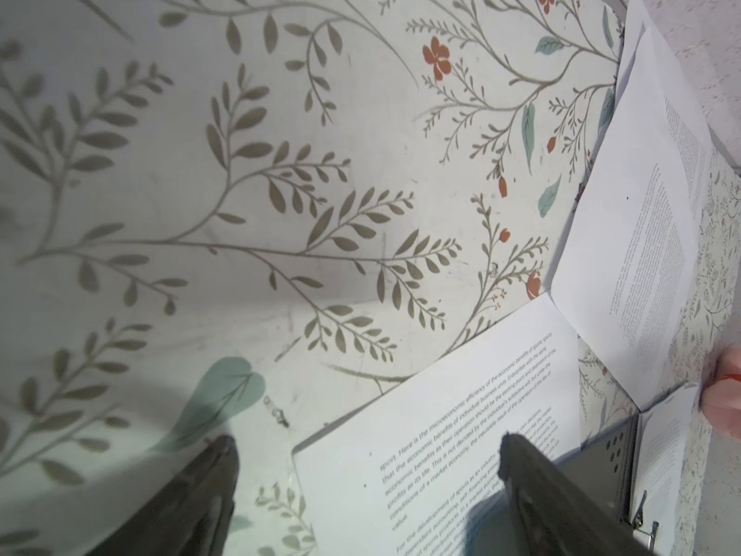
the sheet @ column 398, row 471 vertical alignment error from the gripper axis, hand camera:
4.9 cm down
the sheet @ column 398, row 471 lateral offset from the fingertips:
1.2 cm right
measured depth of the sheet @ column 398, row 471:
14.0 cm
